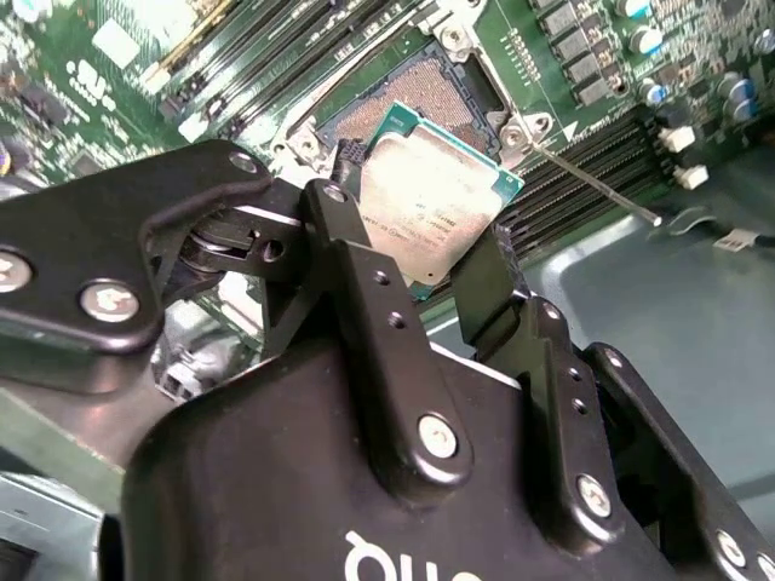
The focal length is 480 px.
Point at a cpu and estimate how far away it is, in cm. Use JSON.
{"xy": [435, 193], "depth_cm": 14.6}
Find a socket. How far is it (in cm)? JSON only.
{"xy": [418, 96], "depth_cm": 18.9}
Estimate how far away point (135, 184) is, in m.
0.082
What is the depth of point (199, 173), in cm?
9.4
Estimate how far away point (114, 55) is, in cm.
18.2
